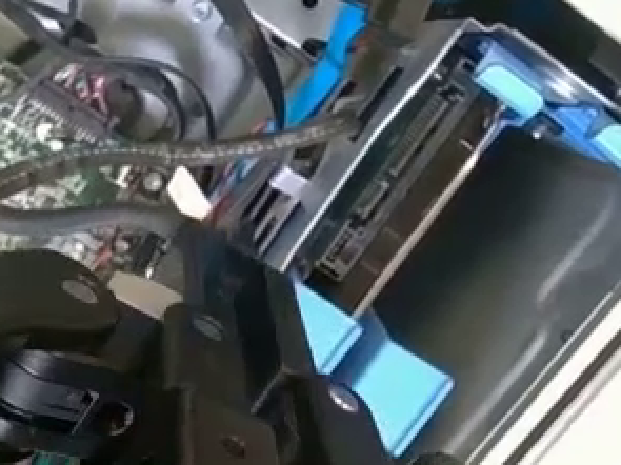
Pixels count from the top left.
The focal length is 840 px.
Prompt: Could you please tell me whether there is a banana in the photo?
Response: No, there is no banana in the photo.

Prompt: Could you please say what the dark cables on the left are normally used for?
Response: Carrying power or data

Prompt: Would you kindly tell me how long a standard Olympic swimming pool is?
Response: 50 metres

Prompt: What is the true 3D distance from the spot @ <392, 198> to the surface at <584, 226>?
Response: around 69 millimetres

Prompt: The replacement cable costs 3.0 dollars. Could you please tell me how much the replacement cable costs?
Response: 3.0 dollars

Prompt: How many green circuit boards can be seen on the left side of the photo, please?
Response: One

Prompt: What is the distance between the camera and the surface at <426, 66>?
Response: around 206 millimetres

